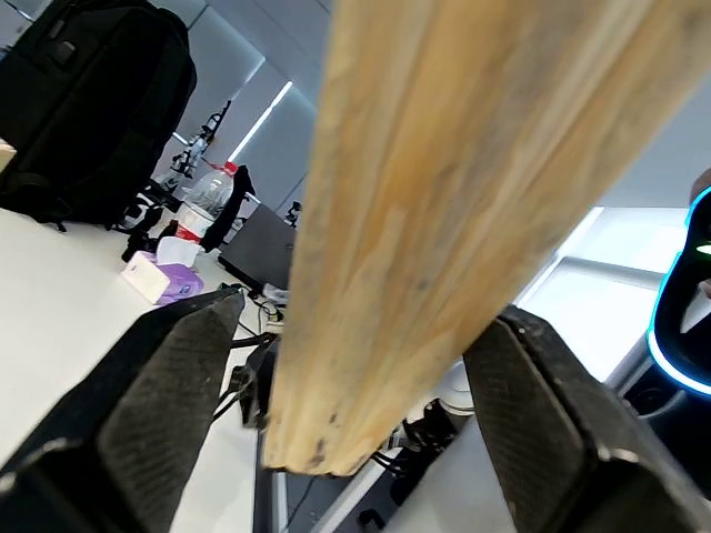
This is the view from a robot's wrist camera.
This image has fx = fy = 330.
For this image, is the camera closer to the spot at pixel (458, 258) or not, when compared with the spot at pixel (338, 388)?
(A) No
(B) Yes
B
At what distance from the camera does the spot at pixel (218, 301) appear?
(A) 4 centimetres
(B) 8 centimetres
B
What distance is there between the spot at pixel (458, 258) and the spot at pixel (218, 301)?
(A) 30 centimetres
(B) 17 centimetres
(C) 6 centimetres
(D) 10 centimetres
C
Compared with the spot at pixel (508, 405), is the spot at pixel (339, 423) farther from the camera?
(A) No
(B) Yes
B
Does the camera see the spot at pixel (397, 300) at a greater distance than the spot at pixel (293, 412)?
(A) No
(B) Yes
A
